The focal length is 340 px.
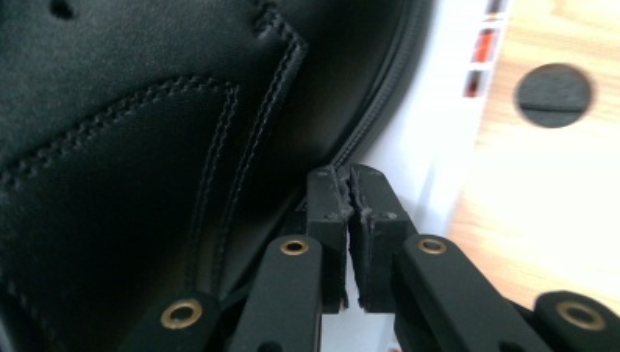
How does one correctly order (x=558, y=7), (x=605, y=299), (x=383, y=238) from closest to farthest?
(x=383, y=238)
(x=605, y=299)
(x=558, y=7)

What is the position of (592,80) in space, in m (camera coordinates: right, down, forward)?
(0.201, -0.068, 0.236)

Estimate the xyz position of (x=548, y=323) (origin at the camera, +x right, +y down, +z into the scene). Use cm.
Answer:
(3.9, 2.4, 5.4)

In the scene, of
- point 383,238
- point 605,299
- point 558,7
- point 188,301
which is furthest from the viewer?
point 558,7

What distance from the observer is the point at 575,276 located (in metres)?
0.229

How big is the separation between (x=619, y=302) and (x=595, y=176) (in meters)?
0.084

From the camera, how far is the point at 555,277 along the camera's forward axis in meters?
0.234

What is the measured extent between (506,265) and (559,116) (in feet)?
0.377

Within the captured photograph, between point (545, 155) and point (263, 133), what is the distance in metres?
0.237

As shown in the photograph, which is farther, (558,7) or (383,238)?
(558,7)

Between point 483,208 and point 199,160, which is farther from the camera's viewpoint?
point 483,208

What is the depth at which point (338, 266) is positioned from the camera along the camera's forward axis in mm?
83

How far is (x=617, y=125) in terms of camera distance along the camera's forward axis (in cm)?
22.8

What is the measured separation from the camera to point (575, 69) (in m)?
0.241

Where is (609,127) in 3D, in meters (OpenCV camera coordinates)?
(0.207, -0.034, 0.230)

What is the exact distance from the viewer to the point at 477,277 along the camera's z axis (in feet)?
0.201

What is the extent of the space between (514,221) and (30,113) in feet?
0.911

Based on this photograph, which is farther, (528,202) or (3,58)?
(528,202)

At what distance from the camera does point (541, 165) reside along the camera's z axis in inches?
9.62

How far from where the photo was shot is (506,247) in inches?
9.75

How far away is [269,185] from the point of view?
4.38 inches

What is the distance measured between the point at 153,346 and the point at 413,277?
0.046m

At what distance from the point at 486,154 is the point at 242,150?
227mm
